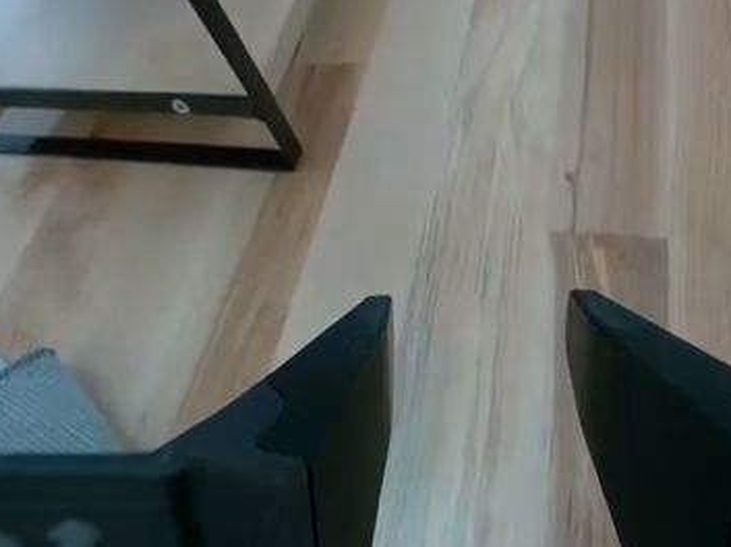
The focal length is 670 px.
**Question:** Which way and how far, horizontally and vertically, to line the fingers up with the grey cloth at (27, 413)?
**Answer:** 0.134 m left, then 0.079 m down

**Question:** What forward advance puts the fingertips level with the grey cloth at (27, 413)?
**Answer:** 0.080 m

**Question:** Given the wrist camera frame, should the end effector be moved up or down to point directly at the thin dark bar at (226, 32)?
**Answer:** up

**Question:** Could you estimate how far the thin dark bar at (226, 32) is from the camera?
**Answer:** 0.226 m

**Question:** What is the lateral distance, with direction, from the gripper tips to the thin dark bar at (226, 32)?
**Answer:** 0.074 m left

